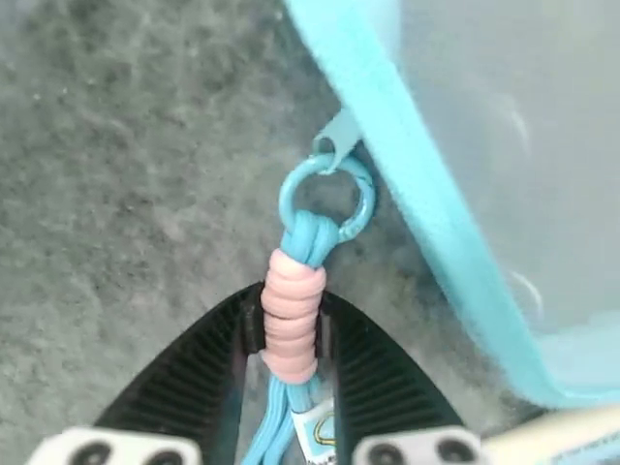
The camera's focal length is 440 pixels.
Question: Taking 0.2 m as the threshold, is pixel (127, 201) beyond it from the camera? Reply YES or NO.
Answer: NO.

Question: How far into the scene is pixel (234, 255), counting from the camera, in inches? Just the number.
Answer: 4.7

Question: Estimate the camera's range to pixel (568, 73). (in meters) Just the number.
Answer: 0.097

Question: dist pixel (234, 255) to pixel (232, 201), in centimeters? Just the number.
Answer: 1.6

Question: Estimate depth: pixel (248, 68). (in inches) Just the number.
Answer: 3.9

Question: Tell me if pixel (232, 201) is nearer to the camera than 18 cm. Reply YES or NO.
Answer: YES.

